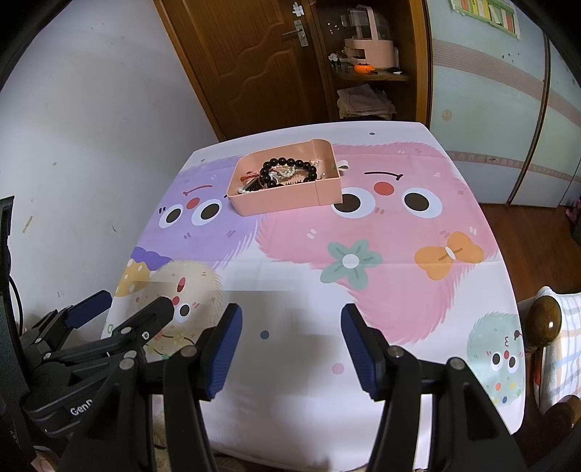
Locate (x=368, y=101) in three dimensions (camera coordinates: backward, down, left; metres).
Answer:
(-0.942, -0.795, -0.413)

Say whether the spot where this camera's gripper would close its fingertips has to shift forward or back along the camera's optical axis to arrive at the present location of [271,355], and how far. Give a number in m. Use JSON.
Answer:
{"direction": "forward", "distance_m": 0.094}

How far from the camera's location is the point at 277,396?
0.20 m

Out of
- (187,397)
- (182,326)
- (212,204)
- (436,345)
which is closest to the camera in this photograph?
(187,397)

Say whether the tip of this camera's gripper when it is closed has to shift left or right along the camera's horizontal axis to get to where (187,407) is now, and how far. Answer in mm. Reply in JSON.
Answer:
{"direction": "left", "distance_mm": 31}

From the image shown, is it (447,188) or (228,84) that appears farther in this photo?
(228,84)

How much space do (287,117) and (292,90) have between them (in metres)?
0.21

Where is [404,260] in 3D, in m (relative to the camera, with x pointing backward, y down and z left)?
(-0.250, 0.013, -0.141)

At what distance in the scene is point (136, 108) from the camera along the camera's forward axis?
2.425 feet

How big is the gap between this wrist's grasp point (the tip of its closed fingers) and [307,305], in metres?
0.12

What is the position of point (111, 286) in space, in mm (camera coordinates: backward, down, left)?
(-694, 151, 749)

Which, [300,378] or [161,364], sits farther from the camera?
[300,378]

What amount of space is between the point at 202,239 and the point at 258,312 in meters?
0.17

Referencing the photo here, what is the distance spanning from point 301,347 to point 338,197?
0.705ft

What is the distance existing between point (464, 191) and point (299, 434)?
16.75 inches

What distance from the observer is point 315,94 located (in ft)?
3.96

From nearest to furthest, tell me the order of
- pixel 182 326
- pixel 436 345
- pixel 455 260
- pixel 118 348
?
pixel 118 348, pixel 436 345, pixel 455 260, pixel 182 326

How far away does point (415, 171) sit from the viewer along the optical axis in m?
0.34

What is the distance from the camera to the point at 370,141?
0.42m

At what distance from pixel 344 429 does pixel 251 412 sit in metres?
0.10

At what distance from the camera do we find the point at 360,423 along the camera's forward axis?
15.9 cm

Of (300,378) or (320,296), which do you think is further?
(320,296)

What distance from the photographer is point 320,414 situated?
6.88 inches

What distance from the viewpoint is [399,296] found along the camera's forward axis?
0.746ft

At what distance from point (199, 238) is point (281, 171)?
0.601 feet

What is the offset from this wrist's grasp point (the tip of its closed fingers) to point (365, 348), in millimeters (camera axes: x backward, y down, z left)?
(50, 3, -29)

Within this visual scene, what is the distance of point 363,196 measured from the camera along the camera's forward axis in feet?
1.07
